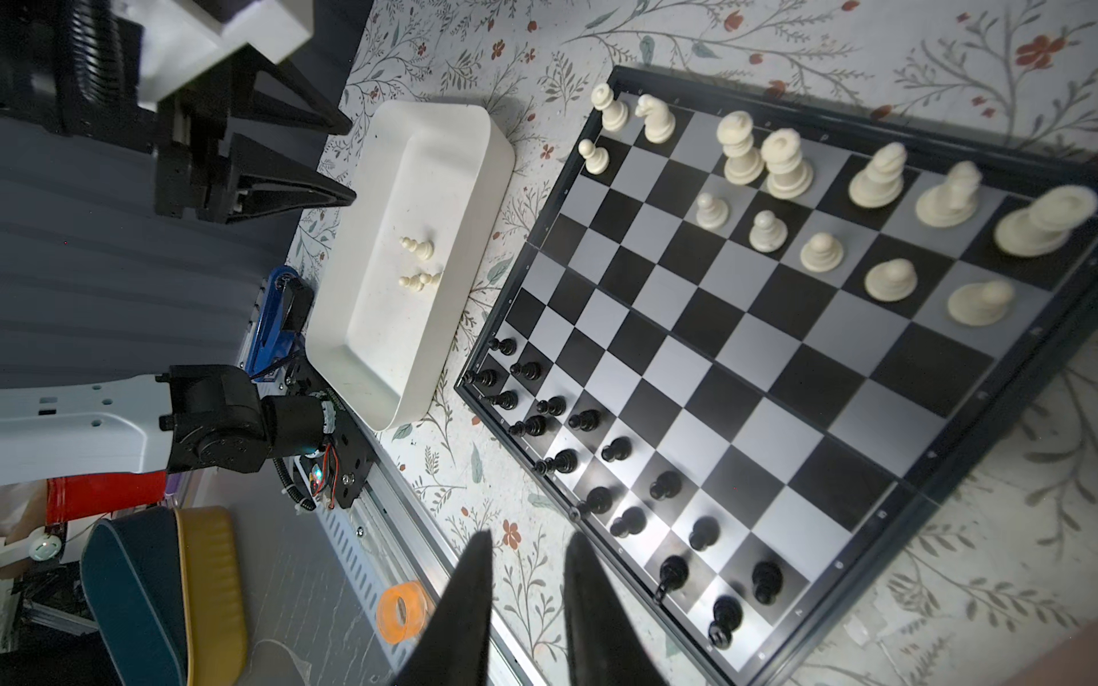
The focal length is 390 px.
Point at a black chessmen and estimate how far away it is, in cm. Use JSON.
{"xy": [726, 608], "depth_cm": 18.4}
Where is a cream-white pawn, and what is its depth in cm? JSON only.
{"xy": [978, 306], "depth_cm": 14.5}
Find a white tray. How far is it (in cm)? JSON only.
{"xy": [436, 163], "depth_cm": 39.1}
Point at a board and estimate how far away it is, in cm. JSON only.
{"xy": [818, 403], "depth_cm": 17.6}
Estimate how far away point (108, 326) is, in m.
0.525
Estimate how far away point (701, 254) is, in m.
0.214
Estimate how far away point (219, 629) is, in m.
0.480
